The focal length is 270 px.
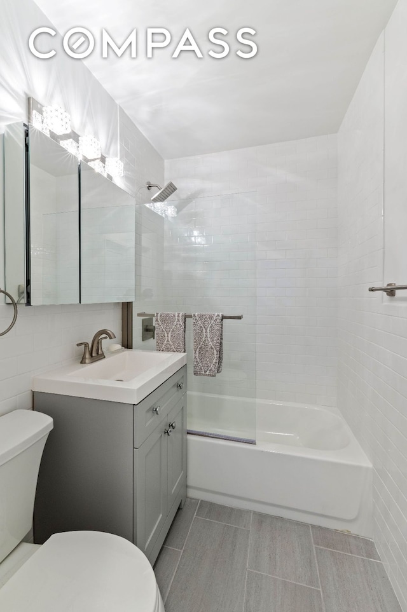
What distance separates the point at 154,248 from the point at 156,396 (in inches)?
46.8

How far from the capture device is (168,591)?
1205 mm

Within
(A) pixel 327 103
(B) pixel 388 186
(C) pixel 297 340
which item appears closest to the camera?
(B) pixel 388 186

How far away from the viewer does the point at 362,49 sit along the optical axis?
1.50 meters

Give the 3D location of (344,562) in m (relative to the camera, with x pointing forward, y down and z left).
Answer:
(1.35, 1.27, -0.69)

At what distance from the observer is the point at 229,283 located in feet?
6.31

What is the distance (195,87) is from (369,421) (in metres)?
2.30

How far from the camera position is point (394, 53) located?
4.22ft

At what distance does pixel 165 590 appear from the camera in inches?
47.5

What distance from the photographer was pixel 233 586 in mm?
1232

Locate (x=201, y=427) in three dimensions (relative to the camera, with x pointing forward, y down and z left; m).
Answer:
(1.89, 0.83, 0.02)

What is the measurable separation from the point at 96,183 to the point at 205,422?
5.55 ft

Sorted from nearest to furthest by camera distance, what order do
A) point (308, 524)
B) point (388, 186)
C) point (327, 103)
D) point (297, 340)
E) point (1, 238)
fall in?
point (1, 238)
point (388, 186)
point (308, 524)
point (327, 103)
point (297, 340)

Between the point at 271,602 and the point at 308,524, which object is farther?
the point at 308,524

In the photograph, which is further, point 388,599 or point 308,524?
point 308,524

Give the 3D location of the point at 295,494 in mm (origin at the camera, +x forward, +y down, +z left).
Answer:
(1604, 1099, -536)

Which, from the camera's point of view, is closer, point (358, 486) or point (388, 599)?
point (388, 599)

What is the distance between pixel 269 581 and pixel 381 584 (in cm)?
51

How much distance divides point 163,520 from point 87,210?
1680 mm

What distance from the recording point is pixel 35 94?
4.19ft

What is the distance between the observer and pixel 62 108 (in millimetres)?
1428

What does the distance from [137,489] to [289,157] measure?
2.63 m

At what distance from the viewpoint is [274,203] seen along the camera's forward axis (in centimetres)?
246
